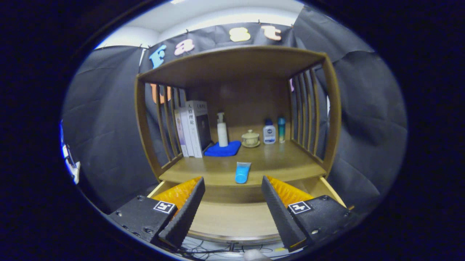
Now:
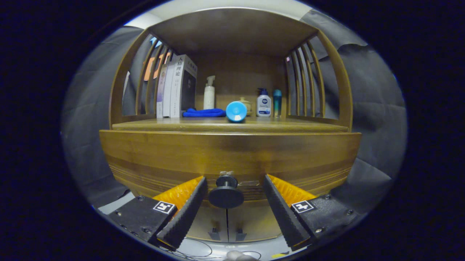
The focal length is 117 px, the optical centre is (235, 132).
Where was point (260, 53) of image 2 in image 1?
[263, 79]
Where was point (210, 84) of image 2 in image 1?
[221, 120]
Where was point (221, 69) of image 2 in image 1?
[228, 100]
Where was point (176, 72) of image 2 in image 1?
[189, 120]
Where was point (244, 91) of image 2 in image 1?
[251, 121]
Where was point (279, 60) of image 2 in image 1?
[283, 82]
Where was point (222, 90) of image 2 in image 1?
[232, 122]
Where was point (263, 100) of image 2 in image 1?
[269, 131]
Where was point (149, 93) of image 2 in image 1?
[172, 137]
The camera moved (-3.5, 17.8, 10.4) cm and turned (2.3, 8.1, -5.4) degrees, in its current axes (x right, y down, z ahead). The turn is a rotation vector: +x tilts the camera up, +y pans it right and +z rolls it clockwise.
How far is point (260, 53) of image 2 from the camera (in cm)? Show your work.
Same point in image 1: (263, 79)
Lens distortion: too large to triangulate
Depth ≈ 44.3 cm
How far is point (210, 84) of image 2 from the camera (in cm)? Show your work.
Same point in image 1: (221, 120)
Lens distortion: too large to triangulate
Depth ≈ 45.1 cm
